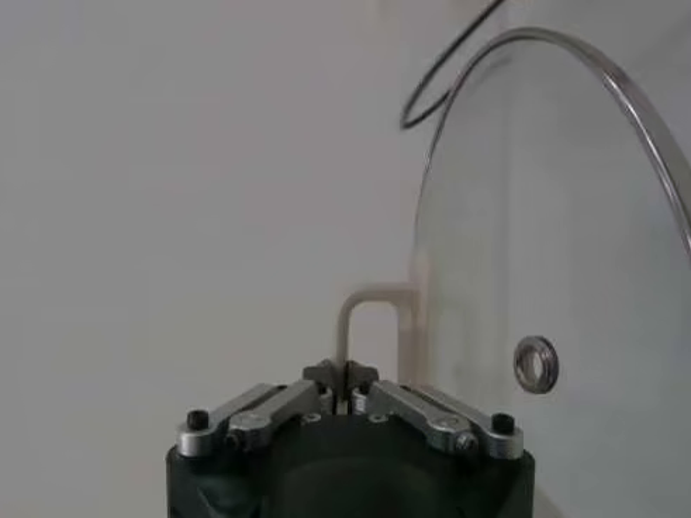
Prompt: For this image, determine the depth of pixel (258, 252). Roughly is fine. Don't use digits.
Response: Five hundred thirty millimetres.

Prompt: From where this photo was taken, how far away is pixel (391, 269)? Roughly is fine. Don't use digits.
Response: Five hundred thirty-eight millimetres.

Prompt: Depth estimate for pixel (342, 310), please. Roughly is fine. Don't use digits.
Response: Five hundred twenty-three millimetres.

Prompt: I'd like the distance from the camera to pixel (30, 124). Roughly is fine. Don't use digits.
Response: Five hundred twenty-nine millimetres.

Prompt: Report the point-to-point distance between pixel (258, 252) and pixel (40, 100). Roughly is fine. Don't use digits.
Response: Three hundred twenty-five millimetres.

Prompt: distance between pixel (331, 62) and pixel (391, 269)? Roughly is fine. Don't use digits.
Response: Two hundred fifty-five millimetres.

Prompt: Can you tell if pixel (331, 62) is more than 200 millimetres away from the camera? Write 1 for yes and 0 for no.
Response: 1

